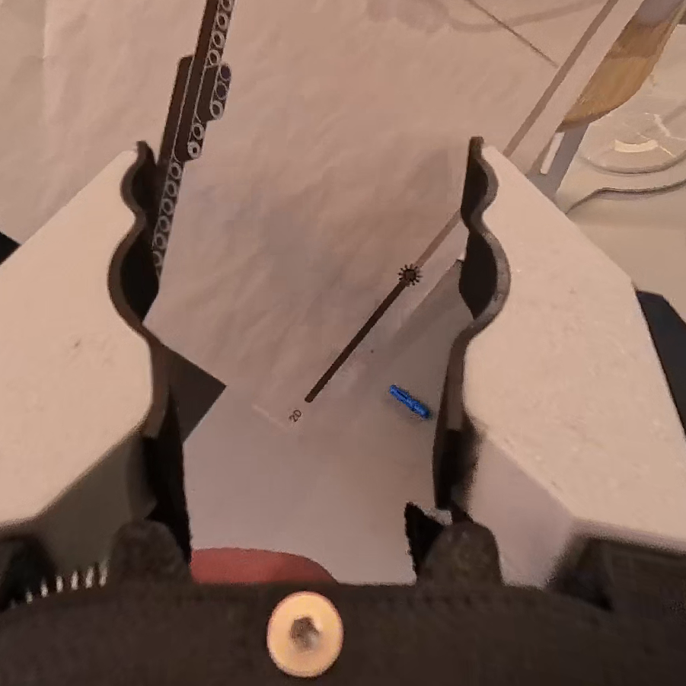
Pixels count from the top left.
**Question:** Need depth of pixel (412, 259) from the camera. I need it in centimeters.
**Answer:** Approximately 17.1 centimeters.

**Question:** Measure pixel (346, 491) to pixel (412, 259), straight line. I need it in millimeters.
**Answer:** Approximately 173 millimeters.

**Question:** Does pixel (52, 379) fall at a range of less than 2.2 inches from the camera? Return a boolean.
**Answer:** False

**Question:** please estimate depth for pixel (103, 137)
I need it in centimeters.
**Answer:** Approximately 15.8 centimeters.

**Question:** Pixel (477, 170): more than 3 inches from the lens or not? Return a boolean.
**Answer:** True

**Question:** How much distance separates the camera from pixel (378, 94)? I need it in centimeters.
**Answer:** Approximately 15.6 centimeters.

